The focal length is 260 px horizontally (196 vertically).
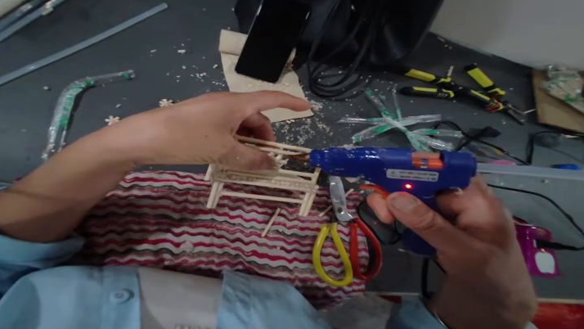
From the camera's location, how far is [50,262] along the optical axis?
207 millimetres

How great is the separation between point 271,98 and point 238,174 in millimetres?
88

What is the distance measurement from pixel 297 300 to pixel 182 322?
0.361ft

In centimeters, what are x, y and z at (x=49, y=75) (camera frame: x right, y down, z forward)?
(-32.0, -15.5, 28.6)

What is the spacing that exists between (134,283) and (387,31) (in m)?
0.531

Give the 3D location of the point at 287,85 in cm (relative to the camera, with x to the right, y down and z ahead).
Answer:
(-0.9, -16.9, 40.4)

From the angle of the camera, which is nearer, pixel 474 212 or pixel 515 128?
pixel 474 212

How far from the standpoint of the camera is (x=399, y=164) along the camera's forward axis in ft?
0.601

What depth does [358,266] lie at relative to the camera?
0.389 meters

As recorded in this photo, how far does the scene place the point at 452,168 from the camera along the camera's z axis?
0.175 m

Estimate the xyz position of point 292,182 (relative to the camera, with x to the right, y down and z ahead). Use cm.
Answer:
(-0.1, 2.0, 23.8)

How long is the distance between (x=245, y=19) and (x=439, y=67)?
1.373 feet

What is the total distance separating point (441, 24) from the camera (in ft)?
1.801

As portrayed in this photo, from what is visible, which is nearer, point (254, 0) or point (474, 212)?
point (474, 212)

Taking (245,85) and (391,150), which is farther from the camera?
(245,85)

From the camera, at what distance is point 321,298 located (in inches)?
14.49

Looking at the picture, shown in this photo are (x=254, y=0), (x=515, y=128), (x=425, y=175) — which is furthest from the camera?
(x=515, y=128)

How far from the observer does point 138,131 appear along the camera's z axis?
0.145 metres

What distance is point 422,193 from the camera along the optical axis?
0.626ft

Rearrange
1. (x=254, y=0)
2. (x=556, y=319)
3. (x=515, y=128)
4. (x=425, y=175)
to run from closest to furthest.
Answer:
1. (x=425, y=175)
2. (x=254, y=0)
3. (x=515, y=128)
4. (x=556, y=319)

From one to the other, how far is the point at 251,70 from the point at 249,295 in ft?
1.211

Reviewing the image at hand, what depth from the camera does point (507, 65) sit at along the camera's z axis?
645mm

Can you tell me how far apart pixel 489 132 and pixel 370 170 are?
1.577ft
